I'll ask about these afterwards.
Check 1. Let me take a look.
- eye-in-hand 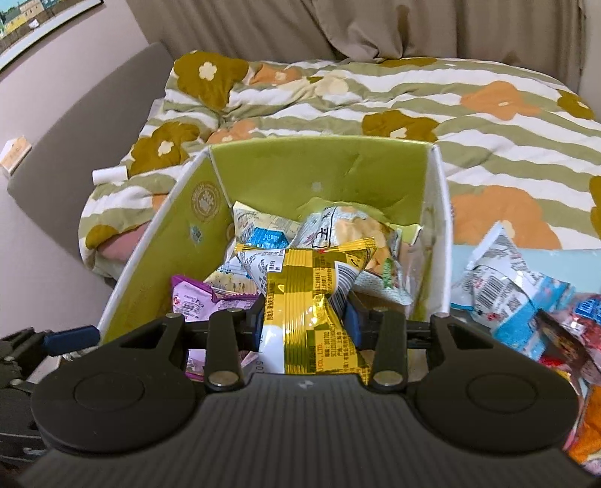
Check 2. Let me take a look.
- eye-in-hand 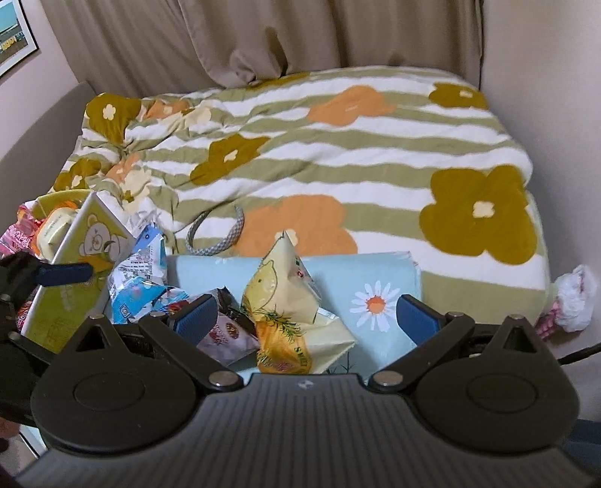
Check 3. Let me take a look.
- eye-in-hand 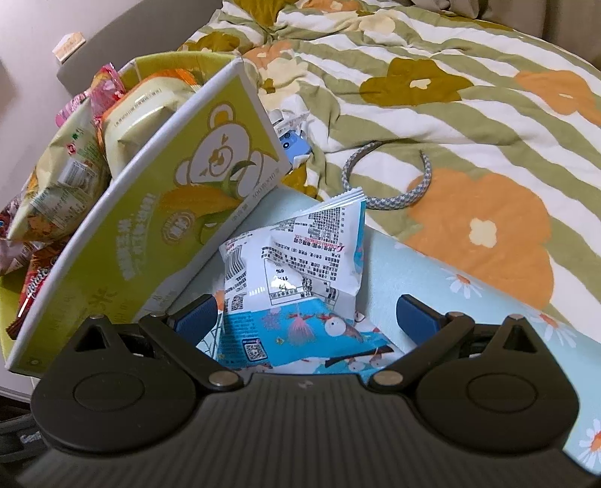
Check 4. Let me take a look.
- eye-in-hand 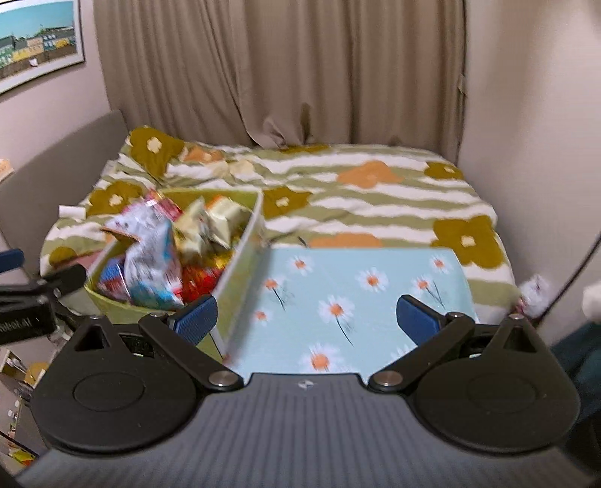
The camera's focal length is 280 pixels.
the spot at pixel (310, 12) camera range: 109 cm
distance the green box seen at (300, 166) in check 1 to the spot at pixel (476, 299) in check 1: 22 cm
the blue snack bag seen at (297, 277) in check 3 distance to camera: 14 cm
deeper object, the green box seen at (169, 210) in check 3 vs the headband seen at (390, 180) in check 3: The headband
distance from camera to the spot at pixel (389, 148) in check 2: 67 cm
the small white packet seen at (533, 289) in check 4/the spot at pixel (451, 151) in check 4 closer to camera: The small white packet seen at (533, 289) in check 4
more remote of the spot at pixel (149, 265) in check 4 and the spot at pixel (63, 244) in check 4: The spot at pixel (63, 244) in check 4
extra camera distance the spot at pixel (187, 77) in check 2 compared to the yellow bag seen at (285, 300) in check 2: 103 cm
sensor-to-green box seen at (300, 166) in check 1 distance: 29 cm
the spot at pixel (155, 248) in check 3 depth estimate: 18 cm
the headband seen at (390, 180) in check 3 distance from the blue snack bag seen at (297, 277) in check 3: 36 cm
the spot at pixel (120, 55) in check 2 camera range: 107 cm
